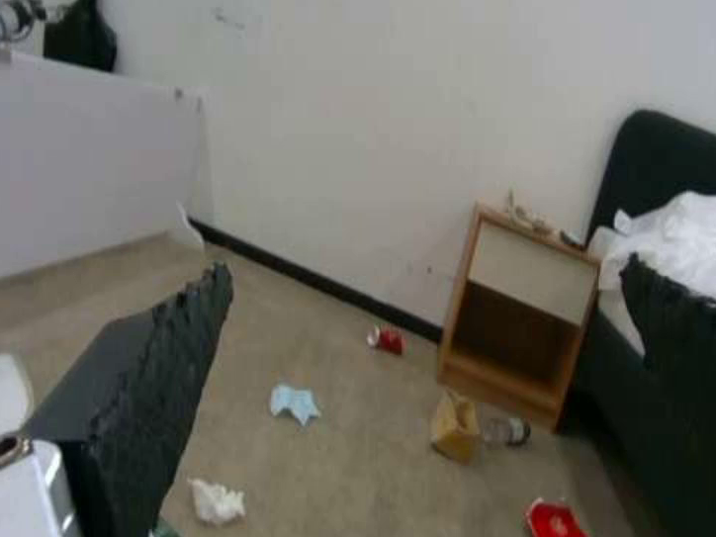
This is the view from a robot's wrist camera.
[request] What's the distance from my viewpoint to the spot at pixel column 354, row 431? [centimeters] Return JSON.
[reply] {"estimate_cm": 114.1}
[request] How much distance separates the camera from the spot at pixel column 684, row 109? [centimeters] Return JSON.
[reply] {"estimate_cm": 154.5}
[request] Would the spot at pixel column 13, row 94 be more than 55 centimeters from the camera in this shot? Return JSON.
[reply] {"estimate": true}
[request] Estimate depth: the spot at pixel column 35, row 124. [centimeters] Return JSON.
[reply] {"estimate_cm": 117.9}
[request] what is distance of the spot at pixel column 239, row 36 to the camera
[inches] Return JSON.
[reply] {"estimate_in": 72.4}
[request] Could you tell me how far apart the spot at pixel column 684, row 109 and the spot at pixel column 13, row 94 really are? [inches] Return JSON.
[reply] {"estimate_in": 75.4}
